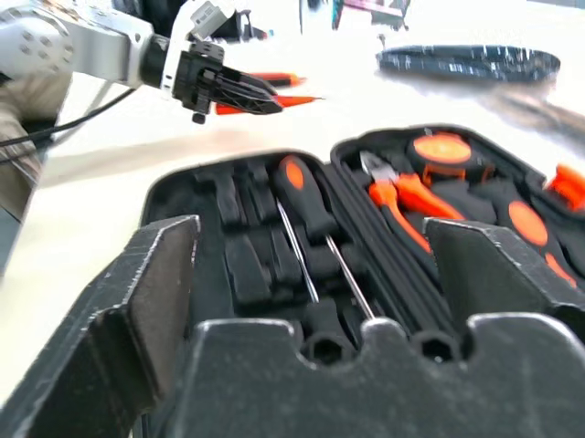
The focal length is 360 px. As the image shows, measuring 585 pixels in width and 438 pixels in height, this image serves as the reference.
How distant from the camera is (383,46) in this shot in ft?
2.032

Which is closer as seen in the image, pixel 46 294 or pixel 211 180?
pixel 46 294

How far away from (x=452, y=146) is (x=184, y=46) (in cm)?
24.7

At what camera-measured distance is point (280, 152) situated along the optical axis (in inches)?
12.04

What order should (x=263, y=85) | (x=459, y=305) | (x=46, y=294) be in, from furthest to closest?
(x=263, y=85) > (x=46, y=294) > (x=459, y=305)

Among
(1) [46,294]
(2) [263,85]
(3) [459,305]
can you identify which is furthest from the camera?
(2) [263,85]

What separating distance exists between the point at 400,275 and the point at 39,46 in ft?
1.050

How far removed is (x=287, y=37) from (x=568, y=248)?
62.5 centimetres

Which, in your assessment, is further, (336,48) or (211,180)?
(336,48)

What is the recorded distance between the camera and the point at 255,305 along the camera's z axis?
207 mm

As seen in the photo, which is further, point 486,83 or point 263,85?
point 486,83

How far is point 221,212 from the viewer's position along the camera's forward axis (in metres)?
0.263

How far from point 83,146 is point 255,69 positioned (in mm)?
289

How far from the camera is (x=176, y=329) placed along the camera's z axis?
0.079 m

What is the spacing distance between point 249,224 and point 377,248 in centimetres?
9.5

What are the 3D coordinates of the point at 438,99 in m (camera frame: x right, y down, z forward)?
(0.187, -0.152, 0.448)

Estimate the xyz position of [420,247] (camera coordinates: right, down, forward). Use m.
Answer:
(0.080, 0.017, 0.219)

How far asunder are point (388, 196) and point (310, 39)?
1.728ft

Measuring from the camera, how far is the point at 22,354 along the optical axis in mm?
205

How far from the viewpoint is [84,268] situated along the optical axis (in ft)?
0.830

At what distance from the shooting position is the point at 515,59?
0.431m

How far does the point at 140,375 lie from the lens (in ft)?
0.215

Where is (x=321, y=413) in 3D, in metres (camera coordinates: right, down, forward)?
(0.004, 0.022, 0.041)
